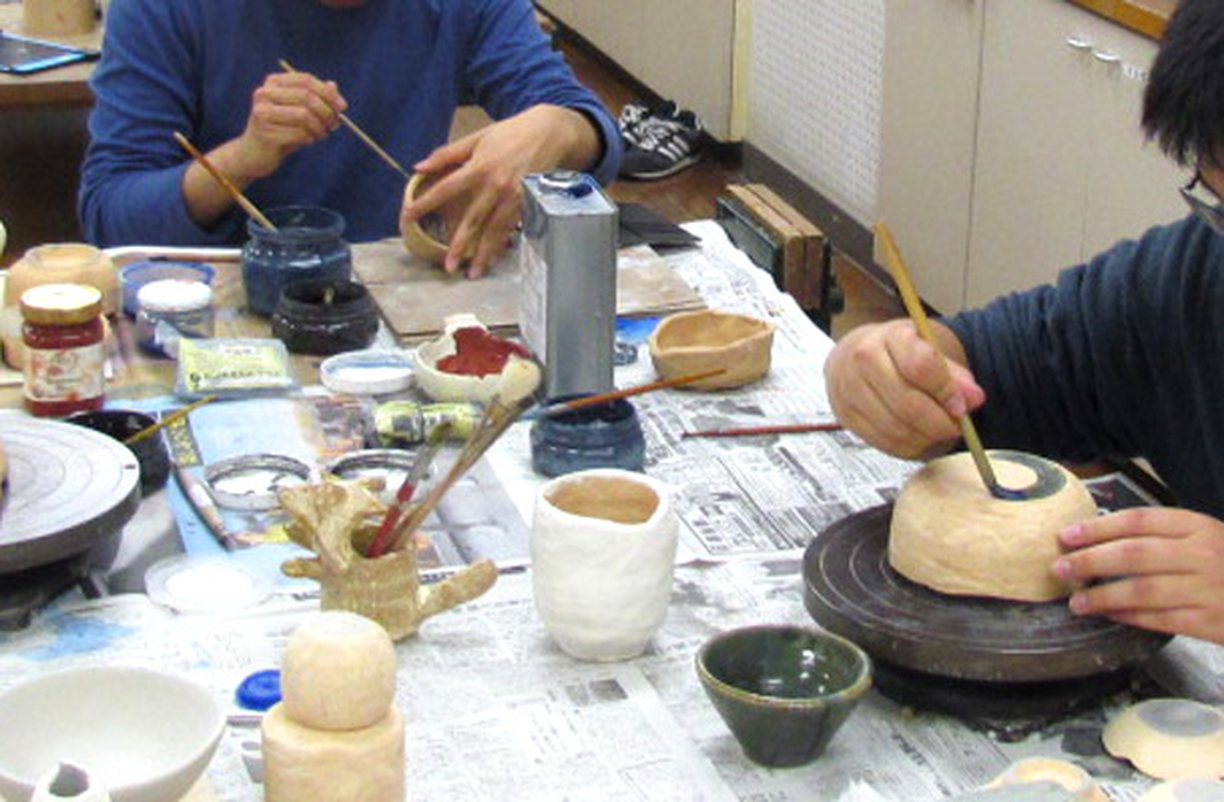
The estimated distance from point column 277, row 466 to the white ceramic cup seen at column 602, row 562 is 0.31 m.
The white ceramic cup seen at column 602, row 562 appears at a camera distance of 1.51 m.
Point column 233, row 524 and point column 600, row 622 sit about 0.28 m from each other.
